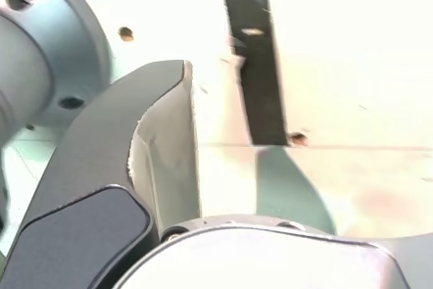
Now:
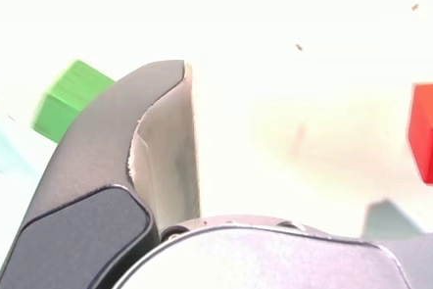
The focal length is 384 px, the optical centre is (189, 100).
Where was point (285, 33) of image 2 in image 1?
out of view
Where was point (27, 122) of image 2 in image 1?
hidden
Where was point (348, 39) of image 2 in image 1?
out of view
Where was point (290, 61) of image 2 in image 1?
out of view
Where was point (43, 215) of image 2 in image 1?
on the gripper
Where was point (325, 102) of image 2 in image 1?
out of view
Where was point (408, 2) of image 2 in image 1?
out of view
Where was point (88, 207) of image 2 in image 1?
on the gripper
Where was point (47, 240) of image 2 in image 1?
on the gripper
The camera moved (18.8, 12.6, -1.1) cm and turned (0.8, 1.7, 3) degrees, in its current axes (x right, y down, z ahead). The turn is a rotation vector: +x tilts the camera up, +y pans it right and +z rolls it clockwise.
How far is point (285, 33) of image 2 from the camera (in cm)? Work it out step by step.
Same point in image 1: out of view, so can't triangulate
Depth by eye ≈ 21.4 cm
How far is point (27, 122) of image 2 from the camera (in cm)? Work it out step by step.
Same point in image 1: hidden, so can't triangulate
Depth by eye ≈ 30.6 cm
